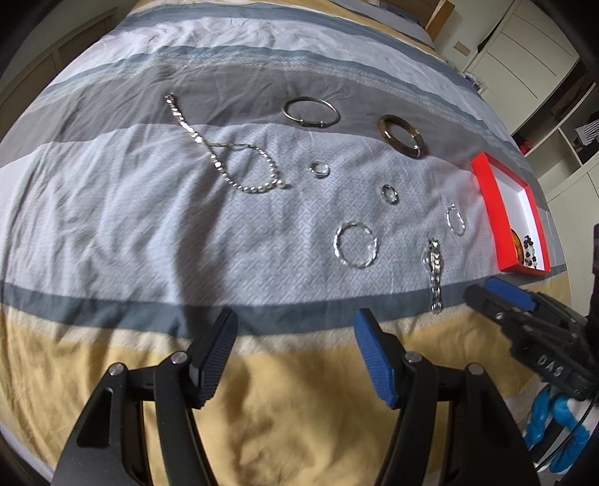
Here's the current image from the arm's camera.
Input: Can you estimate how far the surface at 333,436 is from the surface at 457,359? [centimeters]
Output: 14.3 cm.
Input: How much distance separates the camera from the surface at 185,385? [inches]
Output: 2.5 in.
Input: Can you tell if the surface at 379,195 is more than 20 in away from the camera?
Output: Nope.
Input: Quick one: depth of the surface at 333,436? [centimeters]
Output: 12.3 cm.
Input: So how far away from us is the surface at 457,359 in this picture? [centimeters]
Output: 16.8 cm.
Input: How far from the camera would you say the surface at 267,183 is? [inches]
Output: 7.4 in.
